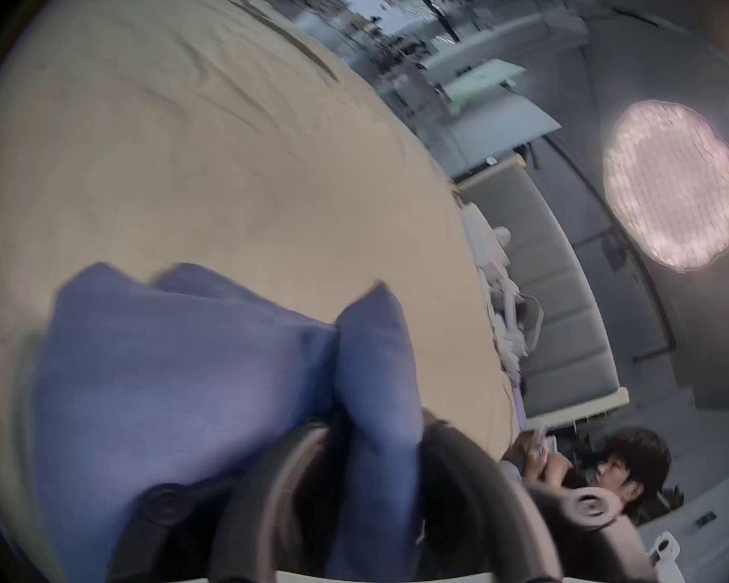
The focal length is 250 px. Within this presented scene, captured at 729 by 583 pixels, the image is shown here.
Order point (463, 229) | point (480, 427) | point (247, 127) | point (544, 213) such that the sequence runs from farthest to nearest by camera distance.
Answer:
1. point (544, 213)
2. point (463, 229)
3. point (480, 427)
4. point (247, 127)

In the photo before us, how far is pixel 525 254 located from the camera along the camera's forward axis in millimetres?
835

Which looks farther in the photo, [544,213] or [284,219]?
[544,213]

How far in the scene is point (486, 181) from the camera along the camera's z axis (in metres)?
1.06

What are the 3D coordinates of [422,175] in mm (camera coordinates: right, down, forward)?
(137, -285, 559)

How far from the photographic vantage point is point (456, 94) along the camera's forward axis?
9.220 feet

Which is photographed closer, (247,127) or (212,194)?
(212,194)

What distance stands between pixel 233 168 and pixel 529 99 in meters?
3.93

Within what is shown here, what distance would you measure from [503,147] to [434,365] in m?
2.95

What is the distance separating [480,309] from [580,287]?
511 mm

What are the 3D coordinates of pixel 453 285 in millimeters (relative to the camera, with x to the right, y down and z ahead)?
(157, -11, 424)

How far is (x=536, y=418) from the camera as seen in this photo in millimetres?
650

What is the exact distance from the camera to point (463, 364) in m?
0.34

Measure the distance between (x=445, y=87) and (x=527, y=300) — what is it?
347.2 centimetres

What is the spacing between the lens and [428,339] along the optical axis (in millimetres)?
283

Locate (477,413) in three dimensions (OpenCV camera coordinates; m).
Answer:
(0.166, 0.183, 0.322)

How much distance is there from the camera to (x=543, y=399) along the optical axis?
25.64 inches

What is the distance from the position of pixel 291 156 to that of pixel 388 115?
51.0 cm

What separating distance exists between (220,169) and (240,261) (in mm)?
71

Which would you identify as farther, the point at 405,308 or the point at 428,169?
the point at 428,169

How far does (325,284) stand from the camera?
0.19 meters

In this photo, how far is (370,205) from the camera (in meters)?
0.29

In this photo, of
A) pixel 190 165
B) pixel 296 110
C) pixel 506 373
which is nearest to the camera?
pixel 190 165
